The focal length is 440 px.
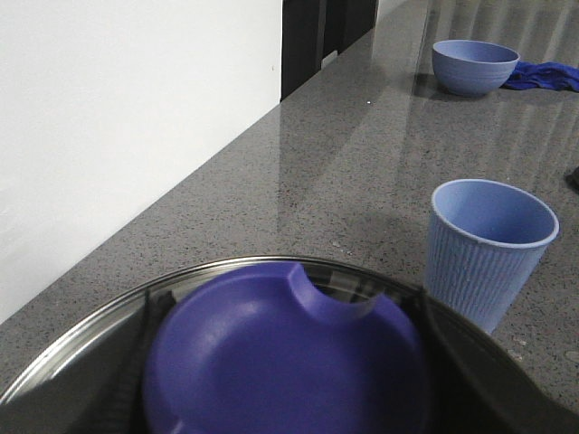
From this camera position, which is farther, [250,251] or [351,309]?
[250,251]

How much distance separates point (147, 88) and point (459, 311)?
1.112 ft

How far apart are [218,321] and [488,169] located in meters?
0.57

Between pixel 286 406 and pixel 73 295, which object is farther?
pixel 73 295

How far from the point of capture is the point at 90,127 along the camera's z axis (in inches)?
14.81

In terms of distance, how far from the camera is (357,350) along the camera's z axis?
91mm

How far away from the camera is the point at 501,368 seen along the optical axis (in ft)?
0.25

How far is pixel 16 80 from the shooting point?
11.95 inches

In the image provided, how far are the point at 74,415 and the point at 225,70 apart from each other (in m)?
0.54

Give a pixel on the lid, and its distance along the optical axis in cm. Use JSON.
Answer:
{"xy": [280, 356], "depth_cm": 9.1}

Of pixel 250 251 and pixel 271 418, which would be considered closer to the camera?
pixel 271 418

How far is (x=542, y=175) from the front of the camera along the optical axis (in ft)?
1.90

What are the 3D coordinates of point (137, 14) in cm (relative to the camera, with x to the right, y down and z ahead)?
(-13.4, -16.1, 39.3)

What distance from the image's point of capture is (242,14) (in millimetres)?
569

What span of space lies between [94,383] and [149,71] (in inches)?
15.78

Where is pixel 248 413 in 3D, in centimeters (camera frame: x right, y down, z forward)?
(-0.8, 3.9, 8.2)

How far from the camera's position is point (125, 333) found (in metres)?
0.09

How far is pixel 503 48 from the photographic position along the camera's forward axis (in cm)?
82.2
